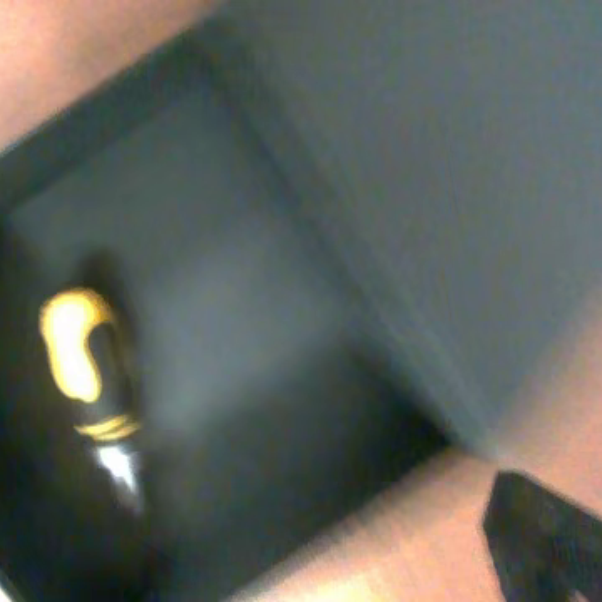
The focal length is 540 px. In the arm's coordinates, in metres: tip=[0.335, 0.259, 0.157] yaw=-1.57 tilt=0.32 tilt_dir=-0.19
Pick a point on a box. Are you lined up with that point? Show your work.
Box: pixel (147, 181)
Spot straight below the gripper: (204, 328)
Offset right in the image ≈ -0.027 m
Offset up in the image ≈ 0.072 m
Image right, in the arm's axes = (cos(yaw), sin(yaw)) = (cos(-1.57), sin(-1.57)) = (0.001, -1.000)
Image up, in the arm's axes = (-sin(yaw), cos(yaw)) = (1.000, 0.001)
Move = offset right × image right + offset up × image up = -0.027 × (0.001, -1.000) + 0.072 × (1.000, 0.001) = (0.072, 0.027) m
Goal = tip + move = (0.335, 0.259) + (0.072, 0.027) = (0.407, 0.286) m
Length of the move = √(0.072² + 0.027²) = 0.077 m
Lined up (within 0.02 m)? 0.077 ≥ 0.02, so no
